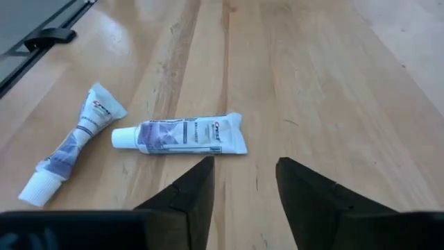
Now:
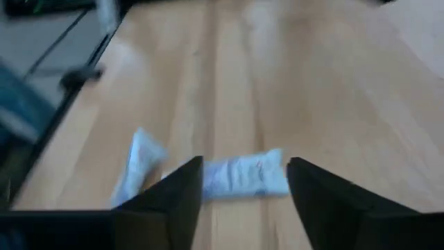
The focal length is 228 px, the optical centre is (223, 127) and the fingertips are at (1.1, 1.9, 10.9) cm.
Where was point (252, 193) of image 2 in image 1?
[206, 150]
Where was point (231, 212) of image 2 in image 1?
[182, 168]
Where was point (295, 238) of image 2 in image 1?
[244, 195]
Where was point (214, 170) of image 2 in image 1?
[169, 126]
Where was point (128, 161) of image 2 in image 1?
[80, 116]
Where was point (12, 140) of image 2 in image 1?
out of view
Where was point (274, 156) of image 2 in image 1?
[234, 119]
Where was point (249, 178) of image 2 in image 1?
[205, 136]
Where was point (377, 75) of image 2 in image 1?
[345, 58]
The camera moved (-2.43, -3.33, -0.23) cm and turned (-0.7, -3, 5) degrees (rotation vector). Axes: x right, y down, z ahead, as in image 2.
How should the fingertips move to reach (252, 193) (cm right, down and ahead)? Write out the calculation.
Match in image 1: (206, 150)
Lens distortion: small
Without the rotation = (206, 150) rotated by (0.7, 3, -5) degrees = (220, 148)
Shift in y = 148 − 193 = -45 px
Pixels from centre = 148 − 127 = 21 px
Depth = (focal length × move down − pixels from centre × move ahead) ÷ shift = (228 × (-3.33) − 21 × (-0.23)) ÷ (-45) = (-759.24 − (-4.83)) ÷ (-45) = -754.41 ÷ (-45) = 16.8 cm
Right of the camera = (x − centre x) × depth ÷ focal length = (252 − 223) × 16.8 ÷ 228 = 2.1 cm
Down from the camera = (y − centre y) × depth ÷ focal length = (193 − 127) × 16.8 ÷ 228 = 4.9 cm
Offset = (right, down, depth) − fingertips = (2.1, 4.9, 16.8) − (1.1, 1.9, 10.9) = (1.0, 3.0, 5.9) cm
Between the fingers? no
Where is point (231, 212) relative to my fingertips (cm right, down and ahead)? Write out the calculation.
Match in image 1: (182, 168)
Lens distortion: small
Without the rotation = (182, 168) rotated by (0.7, 3, -5) degrees = (198, 168)
Shift in y = 168 − 212 = -44 px
Pixels from centre = 168 − 127 = 41 px
Depth = (focal length × move down − pixels from centre × move ahead) ÷ shift = (228 × (-3.33) − 41 × (-0.23)) ÷ (-44) = (-759.24 − (-9.43)) ÷ (-44) = -749.81 ÷ (-44) = 17.0 cm
Right of the camera = (x − centre x) × depth ÷ focal length = (231 − 223) × 17.0 ÷ 228 = 0.6 cm
Down from the camera = (y − centre y) × depth ÷ focal length = (212 − 127) × 17.0 ÷ 228 = 6.3 cm
Offset = (right, down, depth) − fingertips = (0.6, 6.3, 17.0) − (1.1, 1.9, 10.9) = (-0.5, 4.4, 6.1) cm
Between the fingers? no
